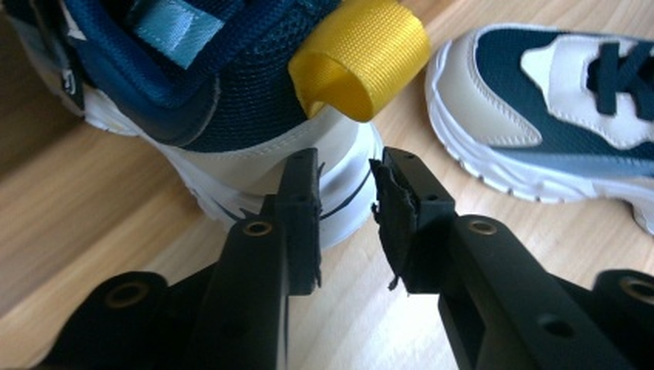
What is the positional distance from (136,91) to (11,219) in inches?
4.29

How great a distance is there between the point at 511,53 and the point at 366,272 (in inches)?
5.04

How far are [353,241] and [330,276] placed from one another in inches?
0.85

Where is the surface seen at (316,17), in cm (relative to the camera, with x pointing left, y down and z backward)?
(0.3, -4.7, -9.4)

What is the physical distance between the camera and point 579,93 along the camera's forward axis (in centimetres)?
15.0

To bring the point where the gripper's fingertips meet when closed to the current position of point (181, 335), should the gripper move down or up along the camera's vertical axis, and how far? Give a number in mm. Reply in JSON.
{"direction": "down", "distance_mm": 32}

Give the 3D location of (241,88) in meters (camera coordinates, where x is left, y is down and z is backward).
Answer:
(0.026, -0.029, -0.100)

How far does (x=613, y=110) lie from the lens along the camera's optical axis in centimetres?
14.5

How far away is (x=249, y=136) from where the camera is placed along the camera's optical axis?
4.48 inches

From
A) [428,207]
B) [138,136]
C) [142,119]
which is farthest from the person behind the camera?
[138,136]

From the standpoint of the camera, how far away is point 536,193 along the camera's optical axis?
0.611 feet

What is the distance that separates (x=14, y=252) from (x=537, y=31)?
269 millimetres

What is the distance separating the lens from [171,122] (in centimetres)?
10.7

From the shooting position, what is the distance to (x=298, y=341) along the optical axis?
0.16m

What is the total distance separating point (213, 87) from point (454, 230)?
0.250ft

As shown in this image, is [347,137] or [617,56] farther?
[617,56]

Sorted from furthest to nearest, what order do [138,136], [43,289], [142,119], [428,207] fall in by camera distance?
[138,136]
[43,289]
[142,119]
[428,207]

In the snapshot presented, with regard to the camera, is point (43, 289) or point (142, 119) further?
point (43, 289)

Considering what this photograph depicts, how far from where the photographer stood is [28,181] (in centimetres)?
15.9

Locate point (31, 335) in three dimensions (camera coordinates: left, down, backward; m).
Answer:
(0.121, 0.061, -0.136)

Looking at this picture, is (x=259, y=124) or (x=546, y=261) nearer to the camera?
(x=259, y=124)

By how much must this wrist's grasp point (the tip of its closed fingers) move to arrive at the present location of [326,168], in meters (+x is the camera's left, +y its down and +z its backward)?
(0.005, -0.002, -0.023)

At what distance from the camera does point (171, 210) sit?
15.9 cm

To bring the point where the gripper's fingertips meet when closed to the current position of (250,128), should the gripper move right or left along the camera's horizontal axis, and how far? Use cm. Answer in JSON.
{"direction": "left", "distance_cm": 3.0}

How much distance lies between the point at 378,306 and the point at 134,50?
0.14 metres

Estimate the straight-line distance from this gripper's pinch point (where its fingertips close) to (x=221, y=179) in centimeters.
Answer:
4.6

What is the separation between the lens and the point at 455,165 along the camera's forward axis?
0.634ft
